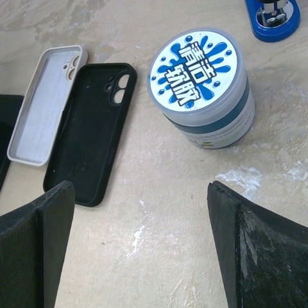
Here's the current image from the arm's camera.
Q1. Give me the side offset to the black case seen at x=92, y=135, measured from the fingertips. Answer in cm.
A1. 5.2 left

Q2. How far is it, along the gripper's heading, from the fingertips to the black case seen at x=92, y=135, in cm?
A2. 11.8

